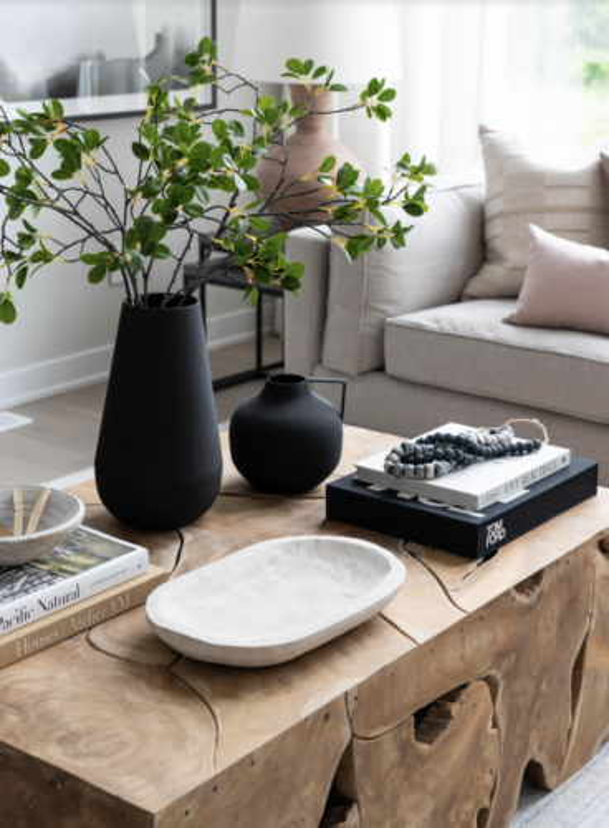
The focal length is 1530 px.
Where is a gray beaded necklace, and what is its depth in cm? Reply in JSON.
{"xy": [454, 452], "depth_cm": 251.9}
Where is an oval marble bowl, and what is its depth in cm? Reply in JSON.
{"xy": [275, 598], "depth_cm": 221.1}
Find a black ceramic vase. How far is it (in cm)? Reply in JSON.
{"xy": [159, 419], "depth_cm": 237.1}
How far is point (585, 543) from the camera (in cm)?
247.9
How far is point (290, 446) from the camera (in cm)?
256.2
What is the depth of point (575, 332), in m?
3.678
